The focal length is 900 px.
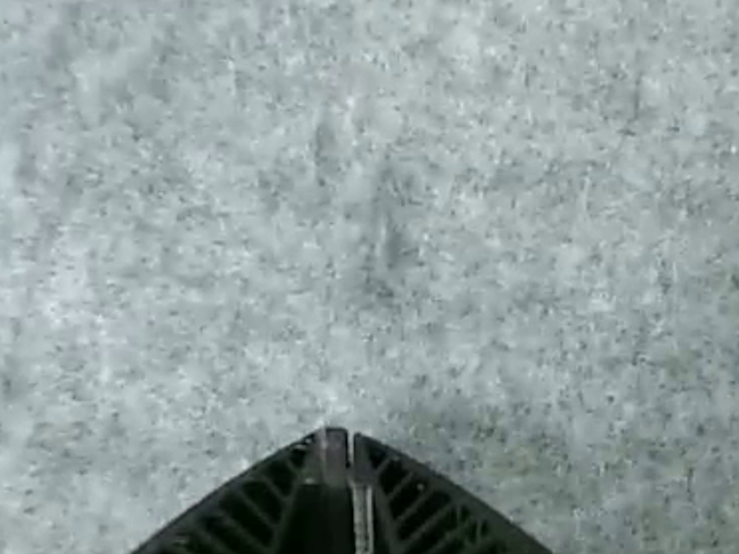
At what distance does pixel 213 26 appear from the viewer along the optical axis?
0.515ft

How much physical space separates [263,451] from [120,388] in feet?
0.084

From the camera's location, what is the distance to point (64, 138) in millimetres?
154

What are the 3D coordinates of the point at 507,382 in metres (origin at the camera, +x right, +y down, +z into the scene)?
(0.023, 0.017, 0.146)

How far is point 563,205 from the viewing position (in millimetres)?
151

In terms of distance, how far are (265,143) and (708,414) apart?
0.086m

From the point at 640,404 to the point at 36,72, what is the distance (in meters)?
0.115

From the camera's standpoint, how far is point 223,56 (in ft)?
0.512

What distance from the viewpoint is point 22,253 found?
15.2 centimetres

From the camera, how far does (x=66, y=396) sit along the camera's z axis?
148 mm

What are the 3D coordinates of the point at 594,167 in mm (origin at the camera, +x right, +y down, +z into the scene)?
(38, -18, 152)

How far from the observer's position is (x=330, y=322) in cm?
14.9

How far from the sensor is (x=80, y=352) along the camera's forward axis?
0.149 m

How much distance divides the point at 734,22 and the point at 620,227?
4.1cm

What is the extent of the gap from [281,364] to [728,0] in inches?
3.86

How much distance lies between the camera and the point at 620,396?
0.478 feet

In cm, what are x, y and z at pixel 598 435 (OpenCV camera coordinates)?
(3.7, 2.6, 14.5)

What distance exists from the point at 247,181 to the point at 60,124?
0.109ft
